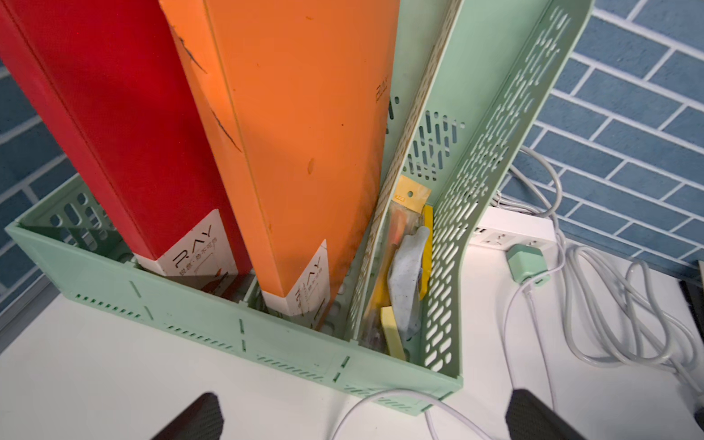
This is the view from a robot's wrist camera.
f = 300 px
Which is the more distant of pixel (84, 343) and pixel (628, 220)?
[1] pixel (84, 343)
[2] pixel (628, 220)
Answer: [2]
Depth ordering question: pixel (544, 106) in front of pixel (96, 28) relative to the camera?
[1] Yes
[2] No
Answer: [2]
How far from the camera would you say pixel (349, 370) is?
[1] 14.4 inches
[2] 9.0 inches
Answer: [2]
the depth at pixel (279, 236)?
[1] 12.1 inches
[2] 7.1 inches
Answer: [2]
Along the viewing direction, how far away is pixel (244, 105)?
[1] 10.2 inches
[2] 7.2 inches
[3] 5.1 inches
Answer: [3]
